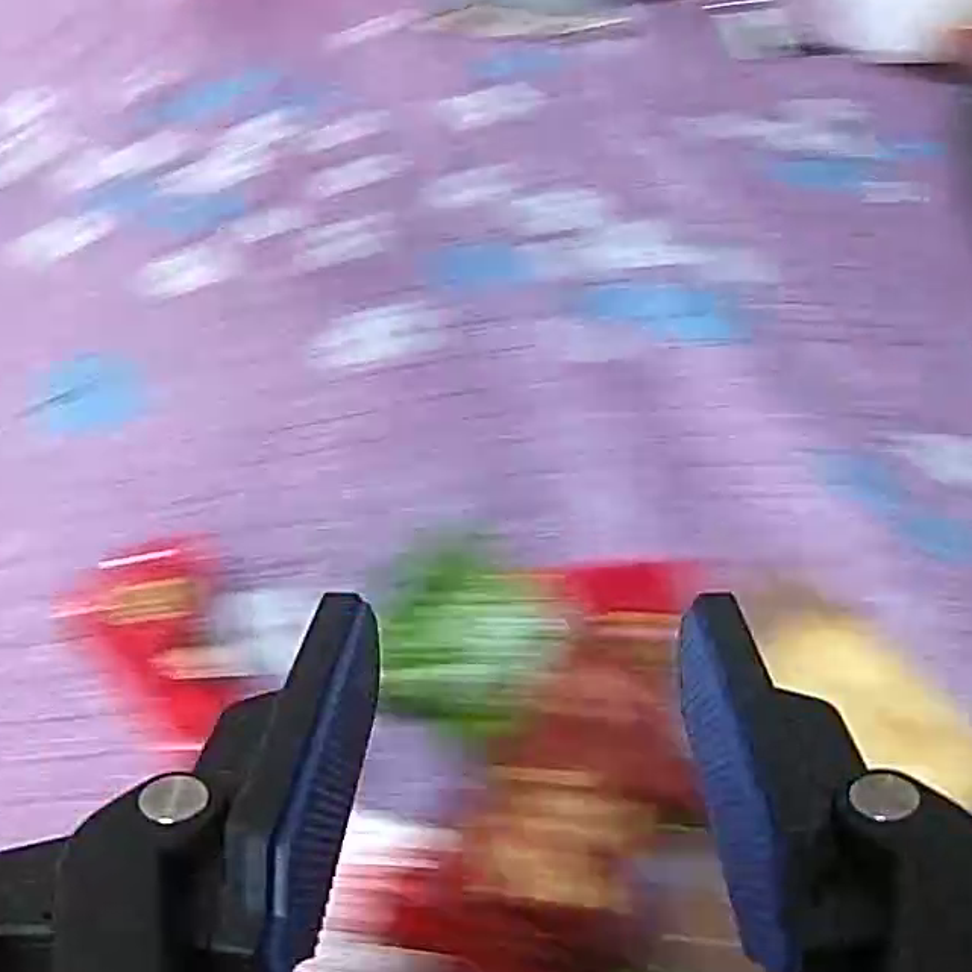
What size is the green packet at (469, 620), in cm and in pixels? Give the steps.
Real size: about 3.9 cm
Edge pixels: (407, 714), (506, 566)
Size in pixels = sqrt((506 - 407)^2 + (714 - 566)^2) = 178 px
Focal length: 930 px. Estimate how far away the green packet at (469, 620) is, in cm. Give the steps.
Depth = focal length * real size / size in pixels = 930 * 3.9 / 178 = 20.4 cm
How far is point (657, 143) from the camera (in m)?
0.372
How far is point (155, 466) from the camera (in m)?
0.231
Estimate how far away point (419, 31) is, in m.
0.396
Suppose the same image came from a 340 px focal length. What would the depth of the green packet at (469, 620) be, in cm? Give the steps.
Depth = focal length * real size / size in pixels = 340 * 3.9 / 178 = 7.4 cm
